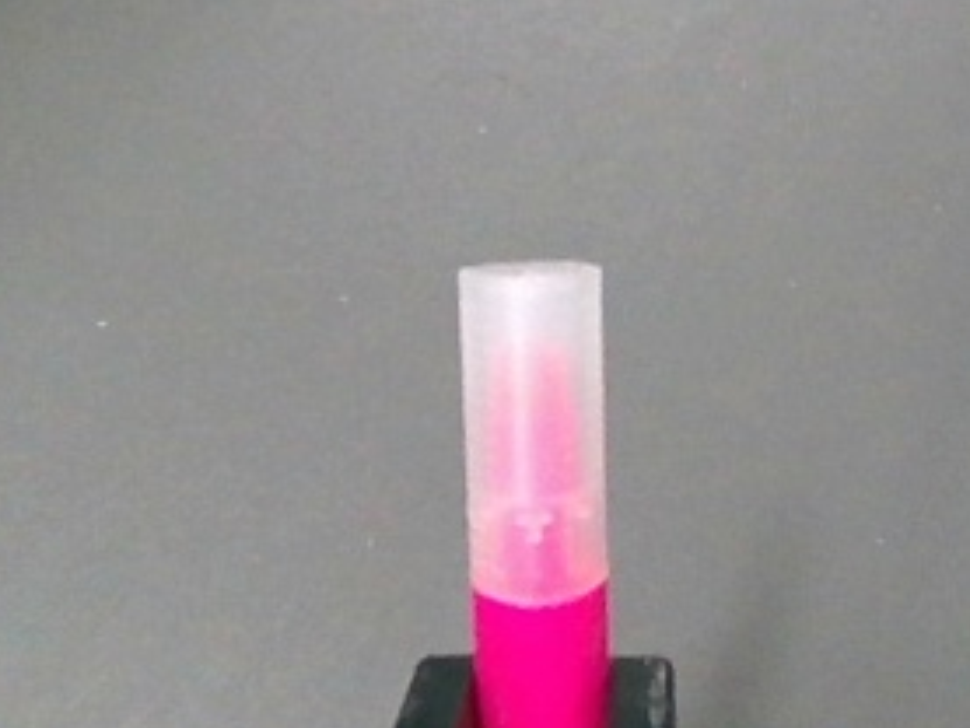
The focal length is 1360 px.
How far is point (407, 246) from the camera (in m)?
0.405
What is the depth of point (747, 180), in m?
0.437
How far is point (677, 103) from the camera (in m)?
0.448
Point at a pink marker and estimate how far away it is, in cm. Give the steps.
Location: (534, 309)
Edge pixels: (477, 689), (603, 686)
Apparent size = sqrt((603 - 477)^2 + (689 - 686)^2) = 126 px
Real size ≈ 1.4 cm
Distance from the camera = focal length * real size / apparent size = 1360 * 1.4 / 126 = 15.1 cm
